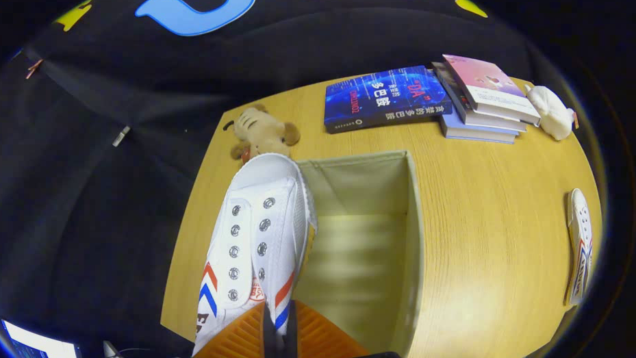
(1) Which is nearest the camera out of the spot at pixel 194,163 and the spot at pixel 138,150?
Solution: the spot at pixel 138,150
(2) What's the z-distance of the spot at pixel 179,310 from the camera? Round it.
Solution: 35 cm
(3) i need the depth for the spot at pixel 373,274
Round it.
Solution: 30 cm
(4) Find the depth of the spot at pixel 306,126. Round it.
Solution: 54 cm
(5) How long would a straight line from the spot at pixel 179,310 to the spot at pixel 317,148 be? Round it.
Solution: 53 cm
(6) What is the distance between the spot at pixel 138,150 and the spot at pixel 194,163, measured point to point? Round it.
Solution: 29 cm
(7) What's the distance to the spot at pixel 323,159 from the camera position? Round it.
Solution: 23 cm
